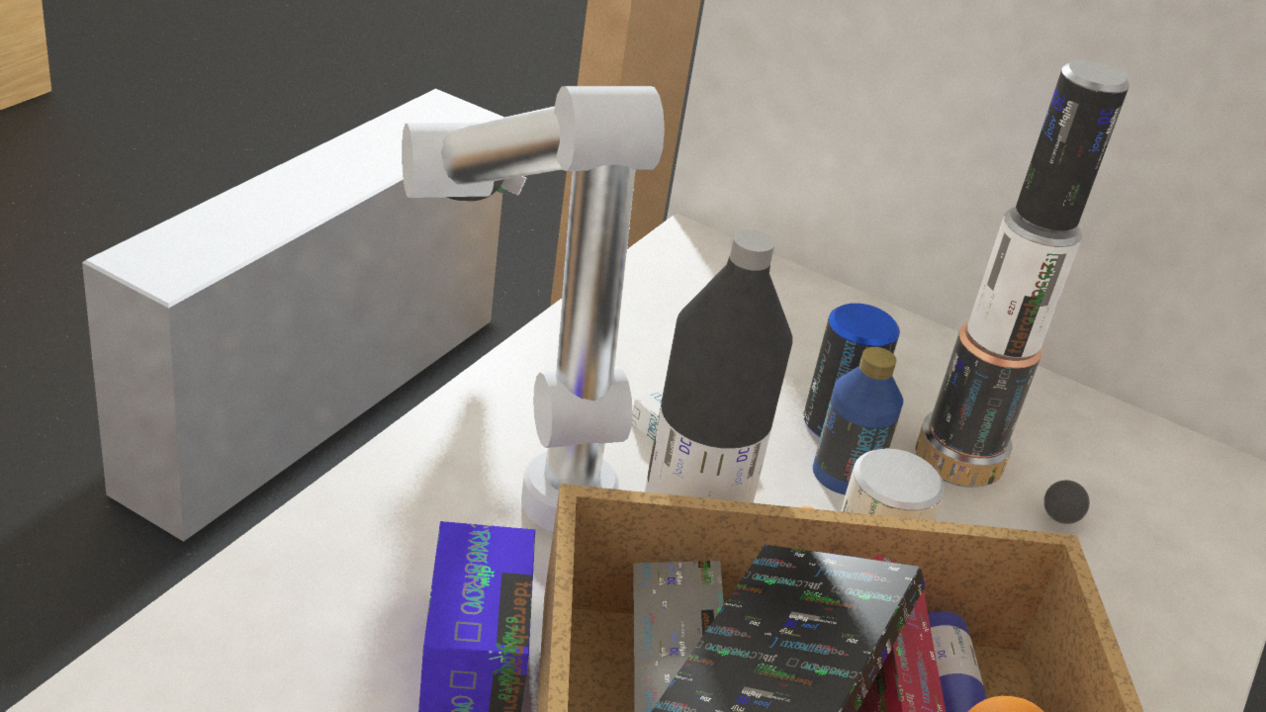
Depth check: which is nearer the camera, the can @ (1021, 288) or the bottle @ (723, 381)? the bottle
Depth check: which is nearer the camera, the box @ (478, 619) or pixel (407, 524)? the box @ (478, 619)
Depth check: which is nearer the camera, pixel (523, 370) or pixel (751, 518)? pixel (751, 518)
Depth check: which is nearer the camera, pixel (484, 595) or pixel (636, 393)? pixel (484, 595)
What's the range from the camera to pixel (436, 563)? 103.6 cm
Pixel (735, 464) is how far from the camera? 107.7 cm
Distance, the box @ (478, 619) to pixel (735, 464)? 22.7 cm
